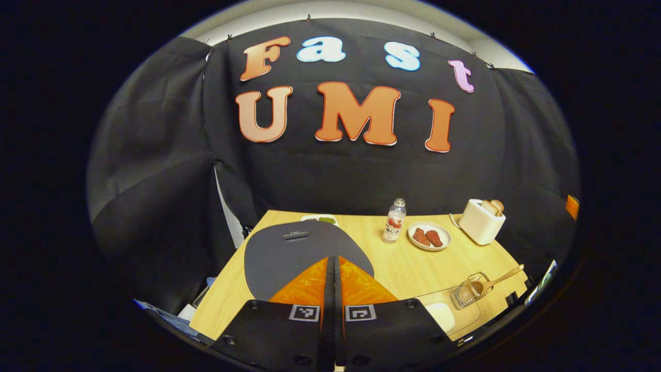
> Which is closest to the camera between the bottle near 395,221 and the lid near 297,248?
lid
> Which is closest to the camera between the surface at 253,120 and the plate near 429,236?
plate near 429,236
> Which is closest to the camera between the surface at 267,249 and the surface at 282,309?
surface at 282,309
